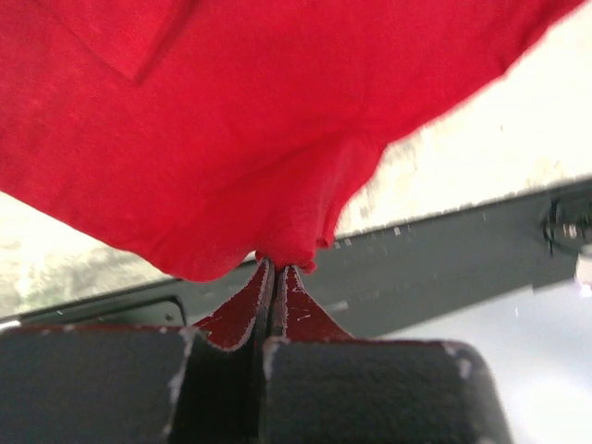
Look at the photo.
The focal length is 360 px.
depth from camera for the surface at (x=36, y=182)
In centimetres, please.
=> 24.8 centimetres
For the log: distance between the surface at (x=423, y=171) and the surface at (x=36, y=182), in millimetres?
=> 317 millimetres
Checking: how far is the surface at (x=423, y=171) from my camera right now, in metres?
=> 0.345 metres
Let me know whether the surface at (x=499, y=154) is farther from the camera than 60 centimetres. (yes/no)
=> no
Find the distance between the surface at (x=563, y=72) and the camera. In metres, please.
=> 0.359 metres
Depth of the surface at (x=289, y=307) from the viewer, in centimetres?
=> 9.2 centimetres
